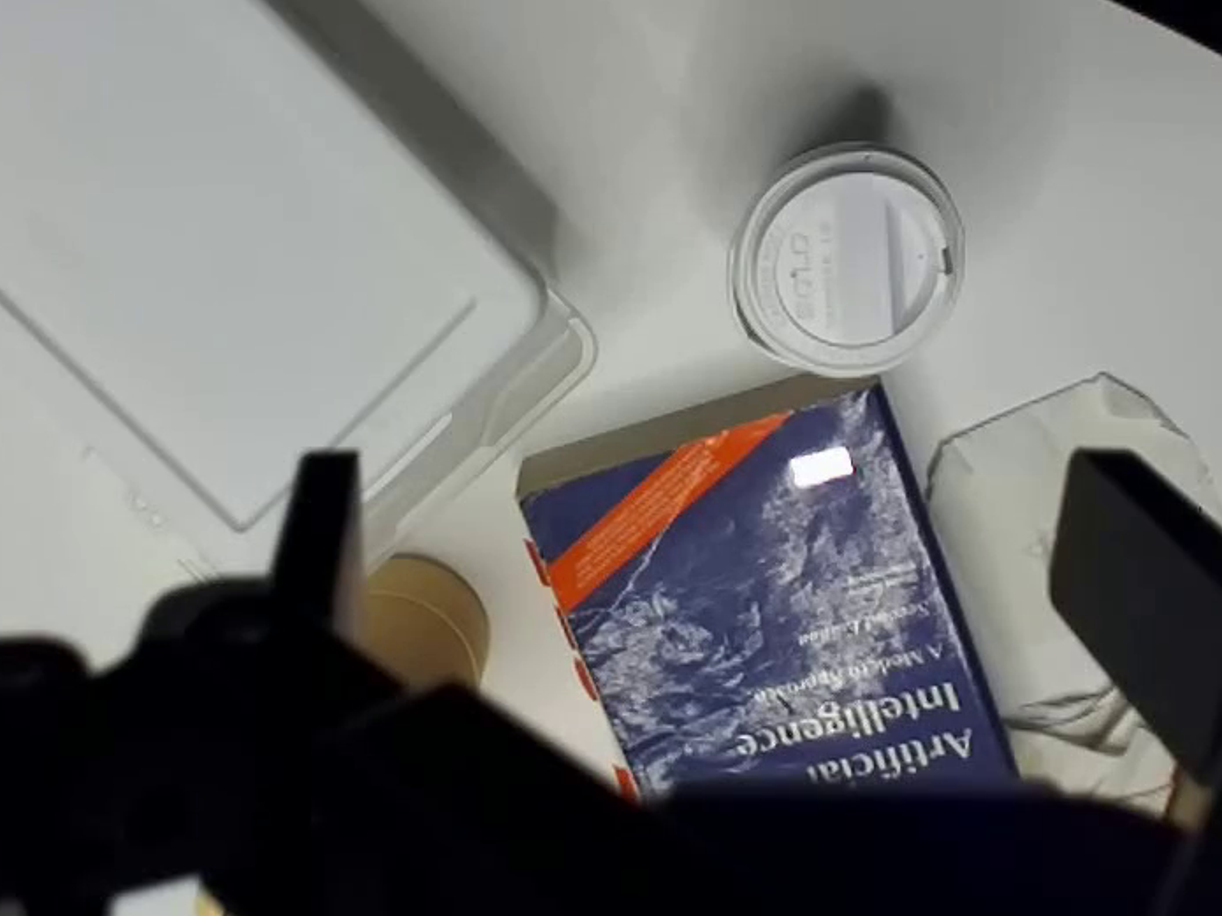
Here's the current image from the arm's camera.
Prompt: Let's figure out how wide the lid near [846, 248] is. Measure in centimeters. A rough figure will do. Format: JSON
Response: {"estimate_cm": 9}

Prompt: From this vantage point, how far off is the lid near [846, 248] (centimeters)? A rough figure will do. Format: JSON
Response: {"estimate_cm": 51}

